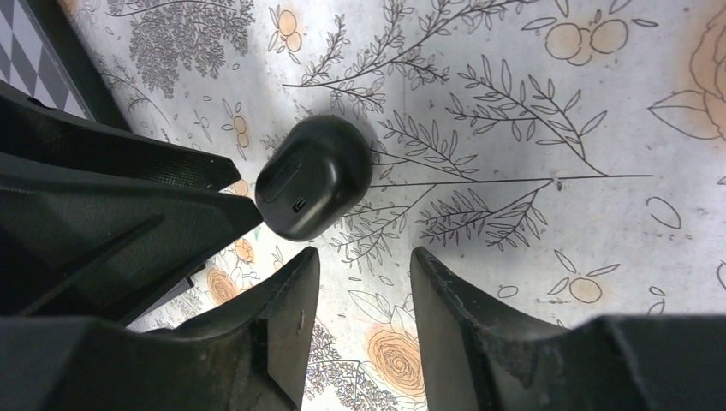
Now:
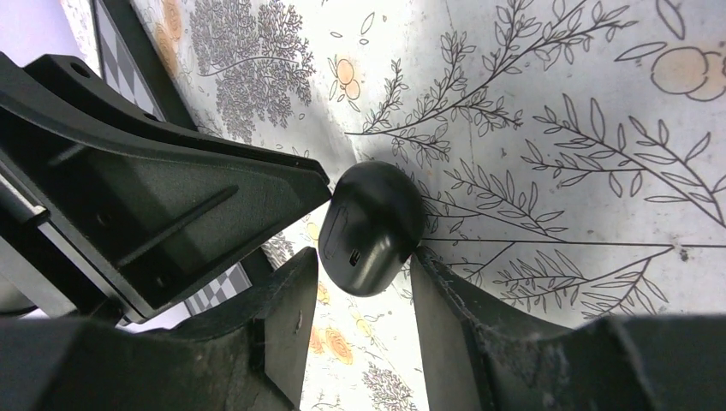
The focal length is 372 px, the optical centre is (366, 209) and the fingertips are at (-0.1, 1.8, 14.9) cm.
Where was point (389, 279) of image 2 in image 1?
[328, 225]
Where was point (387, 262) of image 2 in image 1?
[330, 209]
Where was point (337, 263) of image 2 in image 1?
[277, 208]
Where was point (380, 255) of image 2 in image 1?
[326, 204]
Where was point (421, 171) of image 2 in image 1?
[357, 122]
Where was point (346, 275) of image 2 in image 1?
[285, 220]
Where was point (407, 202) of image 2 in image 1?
[358, 155]
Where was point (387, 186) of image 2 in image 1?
[338, 140]
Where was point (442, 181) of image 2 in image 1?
[375, 131]
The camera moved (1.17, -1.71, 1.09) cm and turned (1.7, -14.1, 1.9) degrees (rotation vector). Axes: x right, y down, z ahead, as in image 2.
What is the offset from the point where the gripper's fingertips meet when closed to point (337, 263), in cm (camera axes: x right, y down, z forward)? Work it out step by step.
Same point in image 1: (277, 208)
Lens distortion: small
Without the rotation = (277, 208) rotated by (-1.7, 14.1, -1.9) degrees = (370, 220)
Parallax in y = 220 - 263 = -43 px
Pixels from centre = 220 - 209 = 11 px
Depth = (focal length * move down - pixels from centre * move ahead) / parallax = (372 * (-1.71) - 11 * 1.09) / (-43) = (-636.12 - 11.99) / (-43) = -648.11 / (-43) = 15.1 cm
Right of the camera = (x - centre x) * depth / focal length = (337 - 366) * 15.1 / 372 = -1.2 cm
Down from the camera = (y - centre y) * depth / focal length = (263 - 209) * 15.1 / 372 = 2.2 cm
From the fingertips = (right, down, depth) - fingertips = (-1.2, 2.2, 15.1) - (-0.1, 1.8, 14.9) = (-1.1, 0.4, 0.2) cm
Between the fingers? yes
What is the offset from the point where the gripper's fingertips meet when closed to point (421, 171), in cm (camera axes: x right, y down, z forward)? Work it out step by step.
Same point in image 1: (357, 122)
Lens distortion: small
Without the rotation = (357, 122) rotated by (-1.7, 14.1, -1.9) degrees = (447, 131)
Parallax in y = 131 - 171 = -40 px
Pixels from centre = 131 - 209 = -78 px
Depth = (focal length * move down - pixels from centre * move ahead) / parallax = (372 * (-1.71) - (-78) * 1.09) / (-40) = (-636.12 - (-85.02)) / (-40) = -551.1 / (-40) = 13.8 cm
Right of the camera = (x - centre x) * depth / focal length = (421 - 366) * 13.8 / 372 = 2.0 cm
Down from the camera = (y - centre y) * depth / focal length = (171 - 209) * 13.8 / 372 = -1.4 cm
From the fingertips = (right, down, depth) - fingertips = (2.0, -1.4, 13.8) - (-0.1, 1.8, 14.9) = (2.1, -3.2, -1.1) cm
Between the fingers? no
